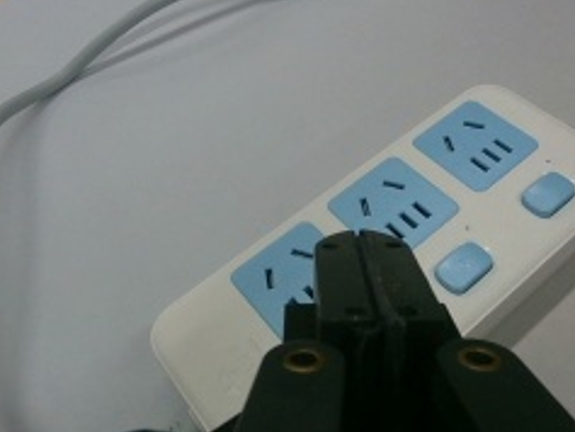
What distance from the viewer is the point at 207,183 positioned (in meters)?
0.24

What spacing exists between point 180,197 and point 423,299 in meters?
0.17

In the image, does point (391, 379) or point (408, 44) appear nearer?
point (391, 379)

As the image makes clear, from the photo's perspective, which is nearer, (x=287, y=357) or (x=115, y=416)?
(x=287, y=357)

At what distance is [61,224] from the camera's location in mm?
239

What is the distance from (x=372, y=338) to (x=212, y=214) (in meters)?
0.16

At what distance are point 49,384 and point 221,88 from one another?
16.1 centimetres

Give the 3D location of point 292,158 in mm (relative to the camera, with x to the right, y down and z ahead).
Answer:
(2, -26, 243)

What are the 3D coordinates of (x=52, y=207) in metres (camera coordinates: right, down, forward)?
(-0.107, -0.004, 0.246)

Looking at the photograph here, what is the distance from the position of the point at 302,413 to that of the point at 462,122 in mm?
166

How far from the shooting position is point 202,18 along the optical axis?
316 mm

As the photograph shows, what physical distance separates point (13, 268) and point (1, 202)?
4.0 cm

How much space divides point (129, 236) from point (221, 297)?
76mm

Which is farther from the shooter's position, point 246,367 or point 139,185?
point 139,185

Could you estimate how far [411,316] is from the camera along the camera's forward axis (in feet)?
0.26

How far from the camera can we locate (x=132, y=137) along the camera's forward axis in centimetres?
26.6

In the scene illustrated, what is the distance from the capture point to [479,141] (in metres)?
0.20

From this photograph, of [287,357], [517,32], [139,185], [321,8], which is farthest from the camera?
[321,8]

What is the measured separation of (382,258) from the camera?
10.6cm

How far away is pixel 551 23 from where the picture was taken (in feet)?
0.90

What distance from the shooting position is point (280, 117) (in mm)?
259

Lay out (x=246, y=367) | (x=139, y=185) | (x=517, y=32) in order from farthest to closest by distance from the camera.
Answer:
(x=517, y=32) > (x=139, y=185) > (x=246, y=367)

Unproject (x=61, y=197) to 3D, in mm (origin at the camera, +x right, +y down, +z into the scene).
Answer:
(-104, -8, 249)
